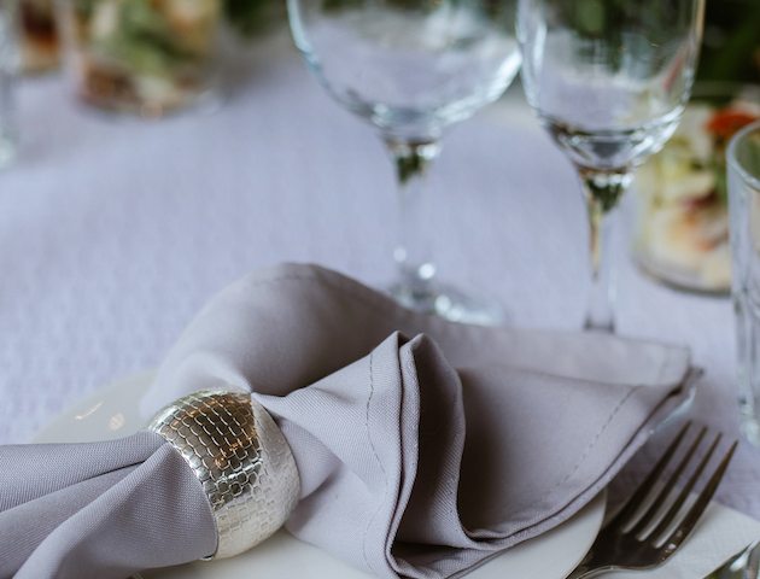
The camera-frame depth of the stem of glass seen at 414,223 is 19.2 in.
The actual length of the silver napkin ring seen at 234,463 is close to 1.7 in.
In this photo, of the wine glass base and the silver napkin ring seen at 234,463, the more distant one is the wine glass base.
